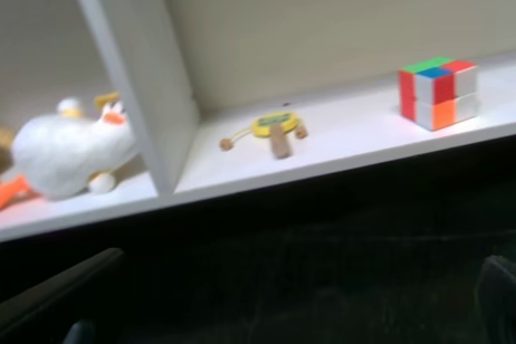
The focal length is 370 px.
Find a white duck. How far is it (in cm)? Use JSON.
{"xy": [66, 154], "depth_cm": 31.3}
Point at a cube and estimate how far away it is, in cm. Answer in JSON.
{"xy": [438, 93], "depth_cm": 30.7}
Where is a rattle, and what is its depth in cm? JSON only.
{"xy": [273, 133], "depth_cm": 35.7}
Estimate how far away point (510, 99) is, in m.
0.356
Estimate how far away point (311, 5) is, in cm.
43.4
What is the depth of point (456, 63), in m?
0.324
